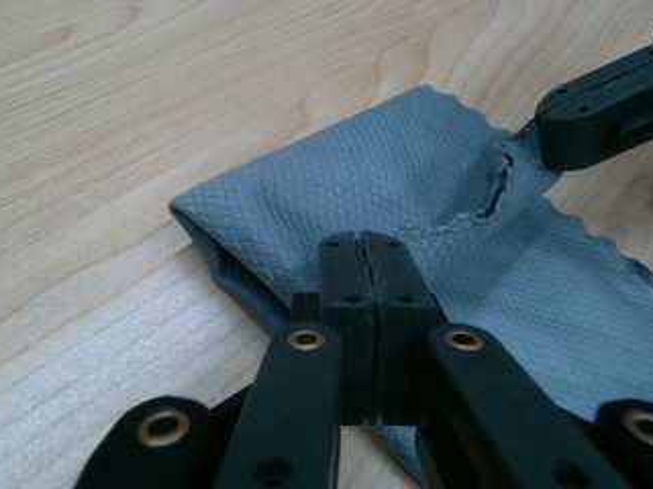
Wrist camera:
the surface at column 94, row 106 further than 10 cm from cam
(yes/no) Yes.
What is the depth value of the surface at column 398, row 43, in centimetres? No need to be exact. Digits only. 23
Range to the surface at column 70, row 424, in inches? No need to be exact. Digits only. 4
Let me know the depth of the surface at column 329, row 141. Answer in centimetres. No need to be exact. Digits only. 15
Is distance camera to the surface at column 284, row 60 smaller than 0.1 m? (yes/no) No.
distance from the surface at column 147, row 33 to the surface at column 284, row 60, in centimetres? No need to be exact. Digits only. 6
